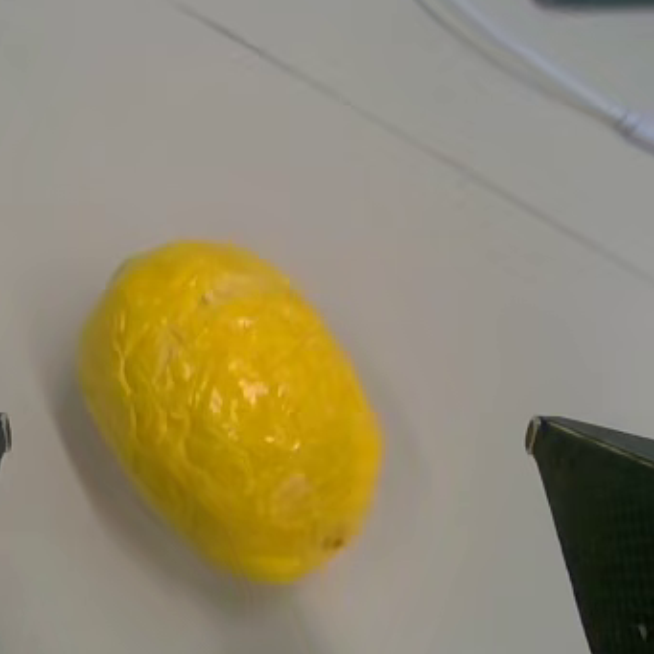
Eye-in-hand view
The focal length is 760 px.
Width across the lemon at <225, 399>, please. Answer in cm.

To grasp the lemon at <225, 399>, the gripper must open about 4.8 centimetres.

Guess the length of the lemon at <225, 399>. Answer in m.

The longest side of the lemon at <225, 399> is approximately 0.072 metres.

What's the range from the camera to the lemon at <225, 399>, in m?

The distance between the lens and the lemon at <225, 399> is 0.137 metres.

